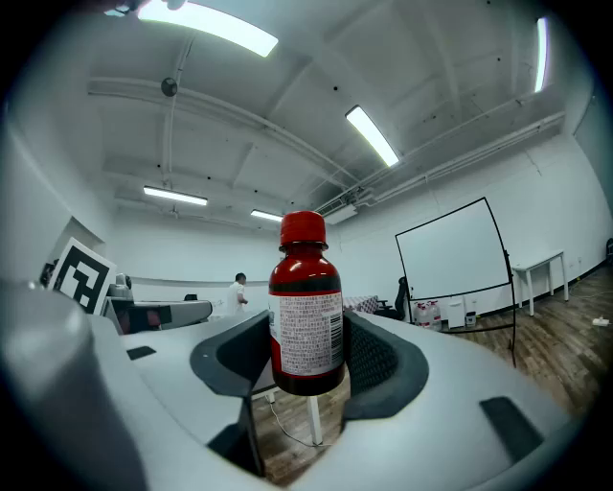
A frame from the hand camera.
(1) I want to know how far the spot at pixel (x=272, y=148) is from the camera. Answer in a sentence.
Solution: The camera is separated from the spot at pixel (x=272, y=148) by 2.39 m.
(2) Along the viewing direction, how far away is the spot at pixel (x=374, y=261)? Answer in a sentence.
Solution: The camera's distance to the spot at pixel (x=374, y=261) comes out to 3.76 m.
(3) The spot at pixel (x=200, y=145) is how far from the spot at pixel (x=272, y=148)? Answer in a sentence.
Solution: Measured point to point, the spot at pixel (x=272, y=148) and the spot at pixel (x=200, y=145) are 1.41 m apart.
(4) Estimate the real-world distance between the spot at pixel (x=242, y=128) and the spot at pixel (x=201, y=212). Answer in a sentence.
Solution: The vector from the spot at pixel (x=242, y=128) to the spot at pixel (x=201, y=212) has a length of 2.88 m.
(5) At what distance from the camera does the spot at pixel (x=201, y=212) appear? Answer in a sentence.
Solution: Seen from the camera, the spot at pixel (x=201, y=212) lies at a depth of 3.74 m.
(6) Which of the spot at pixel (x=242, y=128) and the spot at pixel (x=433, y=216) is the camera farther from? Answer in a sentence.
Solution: Of the spot at pixel (x=242, y=128) and the spot at pixel (x=433, y=216), the one sitting further away is the spot at pixel (x=433, y=216).
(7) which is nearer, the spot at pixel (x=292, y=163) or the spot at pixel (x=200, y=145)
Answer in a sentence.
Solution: Of the spot at pixel (x=292, y=163) and the spot at pixel (x=200, y=145), the camera is closer to the spot at pixel (x=200, y=145).
